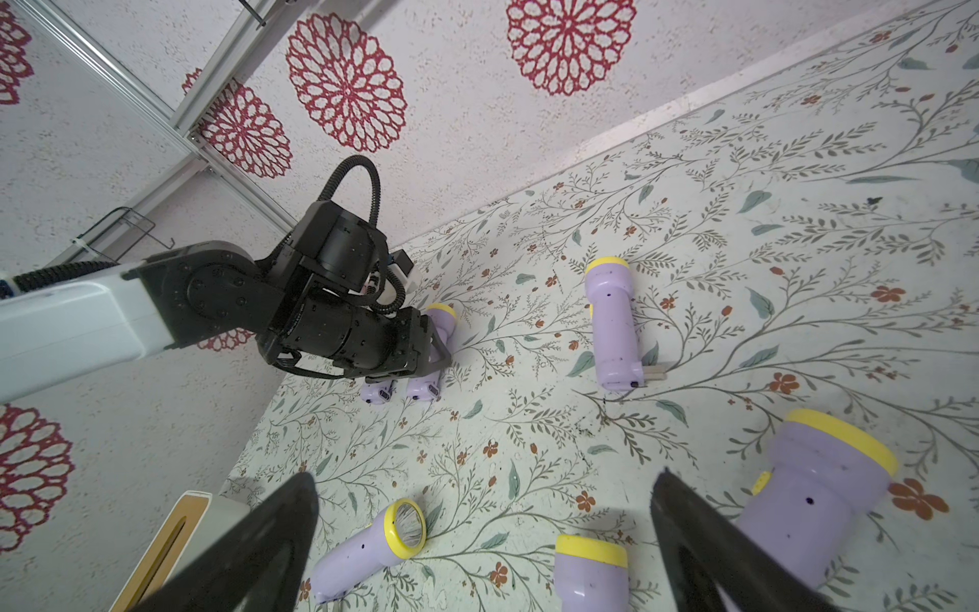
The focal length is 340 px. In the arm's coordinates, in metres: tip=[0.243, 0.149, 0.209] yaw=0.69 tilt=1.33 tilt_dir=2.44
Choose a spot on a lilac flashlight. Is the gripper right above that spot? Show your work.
Lilac flashlight: at (389, 542)
Spot straight below the gripper: (674, 602)
Error right in the picture ~ -0.211 m
Error up in the picture ~ 0.044 m
Picture right, in the arm's axes = (cos(yaw), sin(yaw)) = (cos(0.69), sin(0.69)) = (0.771, 0.637)
Picture up, in the arm's axes = (-sin(yaw), cos(yaw)) = (-0.637, 0.771)
Move = error right * picture right + error up * picture up = -0.211 * (0.771, 0.637) + 0.044 * (-0.637, 0.771) = (-0.191, -0.100) m
Target = tip + move = (0.243, 0.149) + (-0.191, -0.100) = (0.052, 0.049) m
Distance to move = sqrt((-0.191)**2 + (-0.100)**2) = 0.216 m
Lined up (within 0.02 m)? 0.216 >= 0.02, so no
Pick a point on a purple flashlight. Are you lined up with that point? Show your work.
Purple flashlight: at (430, 387)
Spot straight below the gripper: (674, 602)
Error right in the picture ~ -0.207 m
Error up in the picture ~ 0.200 m
Picture right, in the arm's axes = (cos(yaw), sin(yaw)) = (cos(0.69), sin(0.69)) = (0.771, 0.637)
Picture up, in the arm's axes = (-sin(yaw), cos(yaw)) = (-0.637, 0.771)
Move = error right * picture right + error up * picture up = -0.207 * (0.771, 0.637) + 0.200 * (-0.637, 0.771) = (-0.287, 0.022) m
Target = tip + move = (0.243, 0.149) + (-0.287, 0.022) = (-0.044, 0.171) m
Distance to move = sqrt((-0.287)**2 + 0.022**2) = 0.288 m
Lined up (within 0.02 m)? 0.288 >= 0.02, so no
